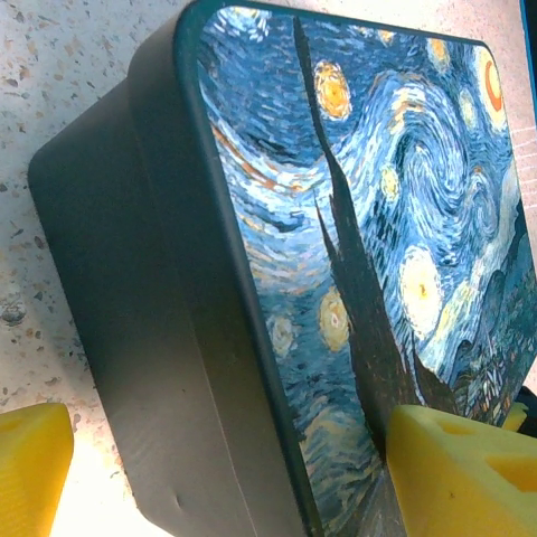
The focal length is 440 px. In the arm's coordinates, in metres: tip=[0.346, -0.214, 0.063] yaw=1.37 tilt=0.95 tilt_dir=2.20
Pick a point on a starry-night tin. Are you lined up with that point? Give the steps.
Starry-night tin: pixel (282, 217)
Where the gripper would land if it went straight down: (227, 427)
Error right in the image ~ -0.010 m (as if seen from straight overhead; perspective puts the point's pixel right of the landing spot)
Error up in the image ~ 0.040 m
Image right, in the arm's axes = (cos(yaw), sin(yaw)) = (cos(1.37), sin(1.37)) = (0.199, 0.980)
Image up, in the arm's axes = (-sin(yaw), cos(yaw)) = (-0.980, 0.199)
Move = error right * image right + error up * image up = -0.010 * (0.199, 0.980) + 0.040 * (-0.980, 0.199) = (-0.041, -0.002) m
Goal = tip + move = (0.346, -0.214) + (-0.041, -0.002) = (0.305, -0.216) m
Length of the move = sqrt((-0.041)**2 + (-0.002)**2) = 0.041 m
Lined up (within 0.02 m)? 0.041 >= 0.02, so no
